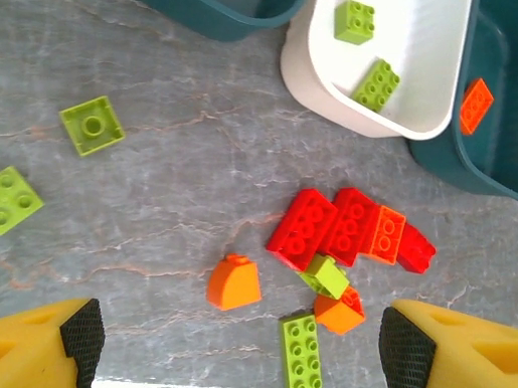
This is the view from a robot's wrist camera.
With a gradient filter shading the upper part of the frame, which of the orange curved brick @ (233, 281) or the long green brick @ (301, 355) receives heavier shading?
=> The orange curved brick
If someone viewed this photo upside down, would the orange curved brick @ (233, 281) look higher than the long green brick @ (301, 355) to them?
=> No
